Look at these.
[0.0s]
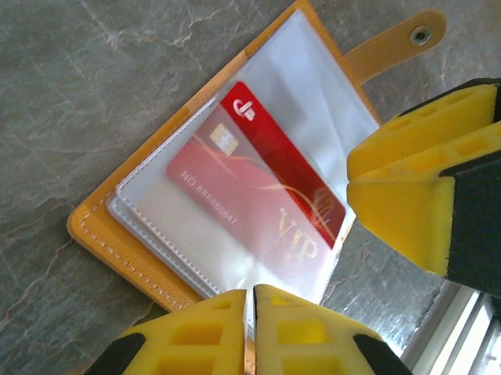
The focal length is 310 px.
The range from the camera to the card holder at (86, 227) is 9.1 cm.
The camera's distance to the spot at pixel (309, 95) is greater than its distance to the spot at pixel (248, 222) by 3.3 cm.
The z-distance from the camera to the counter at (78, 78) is 9.8 cm.
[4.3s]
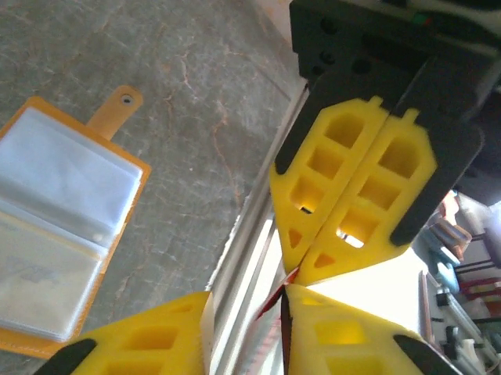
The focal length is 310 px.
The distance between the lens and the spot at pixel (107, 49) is 30.0 cm.
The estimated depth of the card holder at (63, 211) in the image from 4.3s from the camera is 21.5 cm.
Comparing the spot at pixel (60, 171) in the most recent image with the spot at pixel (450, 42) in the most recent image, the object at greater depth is the spot at pixel (60, 171) in the most recent image.
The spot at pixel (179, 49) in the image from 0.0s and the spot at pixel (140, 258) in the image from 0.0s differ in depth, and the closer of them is the spot at pixel (140, 258) in the image from 0.0s.
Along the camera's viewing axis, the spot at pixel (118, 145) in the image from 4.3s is 27.1 cm out.
